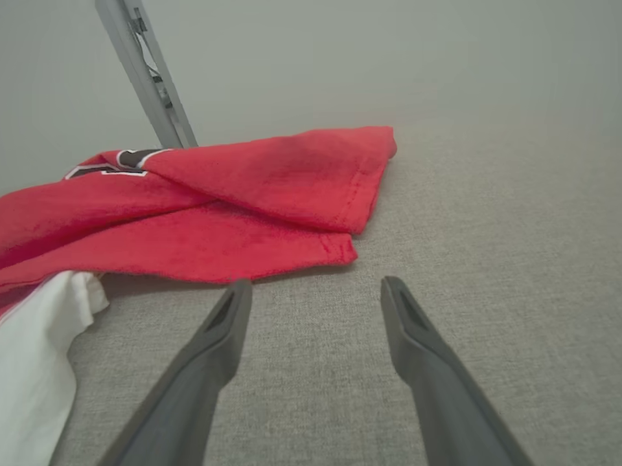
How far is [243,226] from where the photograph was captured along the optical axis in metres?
0.198

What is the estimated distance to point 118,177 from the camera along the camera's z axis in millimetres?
200

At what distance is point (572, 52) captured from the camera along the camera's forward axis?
0.563m

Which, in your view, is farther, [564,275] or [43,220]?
[43,220]

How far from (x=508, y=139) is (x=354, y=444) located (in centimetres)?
28.3

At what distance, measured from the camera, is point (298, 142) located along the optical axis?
0.199 metres

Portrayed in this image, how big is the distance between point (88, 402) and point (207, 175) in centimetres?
12.7

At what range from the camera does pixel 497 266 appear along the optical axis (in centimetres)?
16.6

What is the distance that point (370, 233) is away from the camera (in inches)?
7.83

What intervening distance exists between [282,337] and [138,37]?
25.11 inches

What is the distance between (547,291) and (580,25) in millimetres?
639

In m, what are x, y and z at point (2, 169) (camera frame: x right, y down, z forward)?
(-0.679, -0.140, 0.697)

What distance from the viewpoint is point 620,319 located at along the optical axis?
135mm

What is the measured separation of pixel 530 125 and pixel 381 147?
17.7 centimetres

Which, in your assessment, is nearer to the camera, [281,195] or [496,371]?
[496,371]

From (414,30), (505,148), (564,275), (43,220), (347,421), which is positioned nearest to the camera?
(347,421)

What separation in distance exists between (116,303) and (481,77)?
2.213 ft

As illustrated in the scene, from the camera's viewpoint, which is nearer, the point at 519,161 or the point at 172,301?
the point at 172,301

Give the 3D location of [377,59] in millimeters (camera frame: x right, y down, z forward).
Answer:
(117, -304, 583)

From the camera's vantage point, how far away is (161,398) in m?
0.061

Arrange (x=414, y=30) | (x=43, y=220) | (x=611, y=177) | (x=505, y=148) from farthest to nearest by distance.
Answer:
(x=414, y=30)
(x=505, y=148)
(x=611, y=177)
(x=43, y=220)

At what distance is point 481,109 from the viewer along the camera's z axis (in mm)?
621

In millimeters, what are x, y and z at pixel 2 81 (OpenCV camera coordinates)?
(-571, -282, 590)
